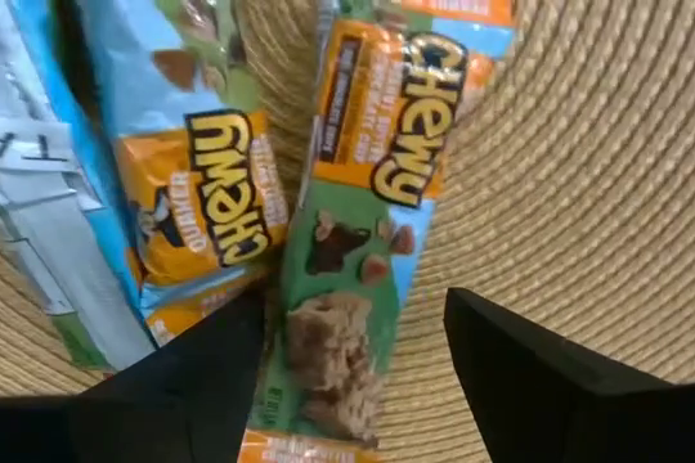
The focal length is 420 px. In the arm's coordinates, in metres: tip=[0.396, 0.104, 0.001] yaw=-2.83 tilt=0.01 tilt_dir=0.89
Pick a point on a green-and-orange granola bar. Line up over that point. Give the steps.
Green-and-orange granola bar: at (361, 257)
Going straight down, the gripper lands at: (353, 304)
Error right in the image: about 0.000 m
Error up in the image: about 0.019 m
Image right, in the arm's axes = (cos(yaw), sin(yaw)) = (cos(-2.83), sin(-2.83)) = (-0.952, -0.307)
Image up, in the arm's axes = (-sin(yaw), cos(yaw)) = (0.307, -0.952)
Move = error right * image right + error up * image up = 0.000 * (-0.952, -0.307) + 0.019 * (0.307, -0.952) = (0.006, -0.018) m
Target = tip + move = (0.396, 0.104) + (0.006, -0.018) = (0.402, 0.086) m
Distance to move = sqrt(0.006^2 + (-0.018)^2) = 0.019 m
Lined up to begin with (within 0.02 m)? 0.019 < 0.02, so yes
